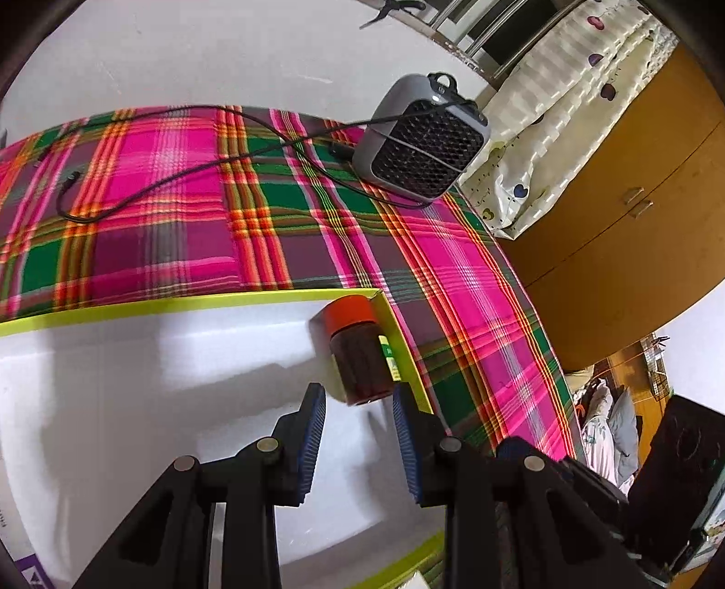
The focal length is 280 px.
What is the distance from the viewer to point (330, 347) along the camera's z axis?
150 mm

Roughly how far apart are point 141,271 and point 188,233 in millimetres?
42

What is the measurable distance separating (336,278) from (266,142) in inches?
6.80

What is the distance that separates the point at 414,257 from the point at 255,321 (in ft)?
0.530

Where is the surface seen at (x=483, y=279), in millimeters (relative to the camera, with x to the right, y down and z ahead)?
(141, -20, 308)

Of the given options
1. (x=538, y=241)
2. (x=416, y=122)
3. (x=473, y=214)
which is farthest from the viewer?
(x=538, y=241)

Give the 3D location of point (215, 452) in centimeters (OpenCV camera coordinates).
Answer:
(-6.9, 7.2, 10.3)

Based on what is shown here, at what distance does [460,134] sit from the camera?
232 millimetres

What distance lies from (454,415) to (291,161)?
0.266 meters

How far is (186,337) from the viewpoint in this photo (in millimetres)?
122

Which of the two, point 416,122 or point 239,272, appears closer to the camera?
point 239,272

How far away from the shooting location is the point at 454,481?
59 mm

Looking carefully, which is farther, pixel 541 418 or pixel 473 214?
pixel 473 214

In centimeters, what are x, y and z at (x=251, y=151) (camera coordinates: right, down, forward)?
(-10.4, -13.8, 22.9)

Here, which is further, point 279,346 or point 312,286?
point 312,286

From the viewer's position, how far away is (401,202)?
30.3cm

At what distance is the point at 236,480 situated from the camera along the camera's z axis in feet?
0.190

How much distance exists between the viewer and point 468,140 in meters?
0.240

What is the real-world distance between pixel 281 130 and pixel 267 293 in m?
0.244

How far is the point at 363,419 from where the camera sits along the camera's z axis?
15.0 centimetres

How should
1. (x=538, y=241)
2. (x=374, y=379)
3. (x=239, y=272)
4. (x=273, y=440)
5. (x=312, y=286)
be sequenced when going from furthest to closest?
1. (x=538, y=241)
2. (x=312, y=286)
3. (x=239, y=272)
4. (x=374, y=379)
5. (x=273, y=440)

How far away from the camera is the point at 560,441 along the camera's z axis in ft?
0.782

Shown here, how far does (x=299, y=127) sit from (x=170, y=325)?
28.6cm
